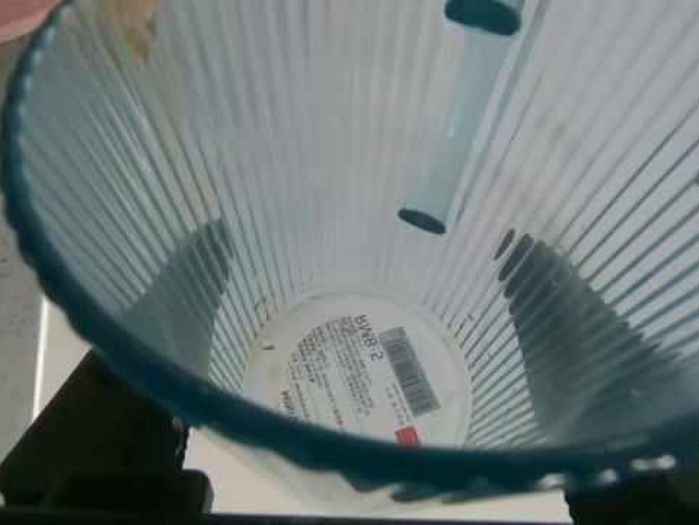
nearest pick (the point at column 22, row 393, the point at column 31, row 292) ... point at column 31, row 292
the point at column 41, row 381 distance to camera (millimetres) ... 328
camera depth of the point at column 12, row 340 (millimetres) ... 271
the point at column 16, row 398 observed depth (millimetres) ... 312
